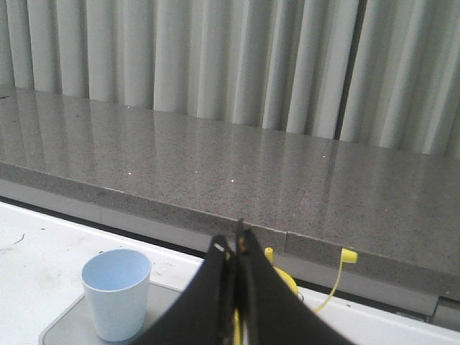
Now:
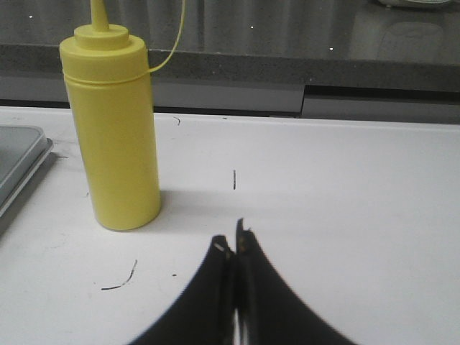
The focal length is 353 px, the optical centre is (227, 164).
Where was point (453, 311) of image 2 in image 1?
out of view
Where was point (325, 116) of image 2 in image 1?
[458, 325]
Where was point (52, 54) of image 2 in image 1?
[207, 219]
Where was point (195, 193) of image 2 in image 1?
out of view
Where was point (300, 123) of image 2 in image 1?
[427, 329]
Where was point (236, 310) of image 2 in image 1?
on the gripper
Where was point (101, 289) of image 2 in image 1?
out of view
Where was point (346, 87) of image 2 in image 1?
out of view
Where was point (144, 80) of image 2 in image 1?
hidden
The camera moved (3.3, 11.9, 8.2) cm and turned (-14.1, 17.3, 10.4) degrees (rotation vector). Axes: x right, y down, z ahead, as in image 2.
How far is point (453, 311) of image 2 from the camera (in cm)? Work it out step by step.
Same point in image 1: out of view, so can't triangulate
Depth ≈ 27.2 cm
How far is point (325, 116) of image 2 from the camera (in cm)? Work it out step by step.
Same point in image 1: (458, 325)
Lens distortion: small
Without the rotation = (458, 325) rotated by (14.1, -17.3, -10.4) degrees = (332, 188)
Shift in y = 188 - 116 = 72 px
Pixels from centre = 188 - 164 = 24 px
Depth = (focal length × move down - pixels from centre × move ahead) / shift = (353 × 11.9 - 24 × 8.2) / 72 = (4200.7 - 196.8) / 72 = 4003.9 / 72 = 55.6 cm
